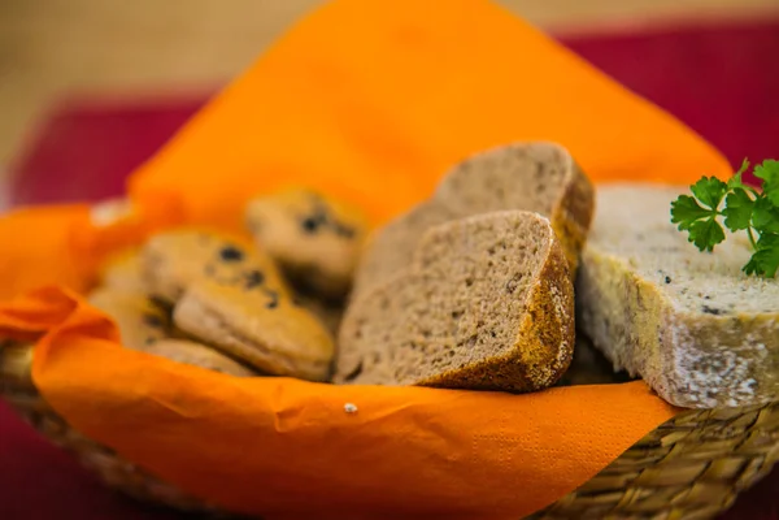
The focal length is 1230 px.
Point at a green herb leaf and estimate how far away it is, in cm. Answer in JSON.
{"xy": [735, 215], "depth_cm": 43.2}
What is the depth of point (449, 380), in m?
0.444
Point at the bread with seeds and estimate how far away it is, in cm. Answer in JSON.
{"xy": [468, 310], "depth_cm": 45.7}
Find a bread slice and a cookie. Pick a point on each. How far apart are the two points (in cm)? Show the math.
Bread slice: pixel (484, 194), depth ≈ 52.7 cm
Cookie: pixel (257, 329), depth ≈ 49.1 cm
Difference in the image plane ≈ 10.9 cm
Depth difference = 52.7 - 49.1 = 3.6 cm
Total distance = √(difference in the image plane² + depth difference²) = √(10.9² + 3.6²) = 11.5 cm
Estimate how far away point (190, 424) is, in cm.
45.5
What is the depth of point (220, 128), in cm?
66.4
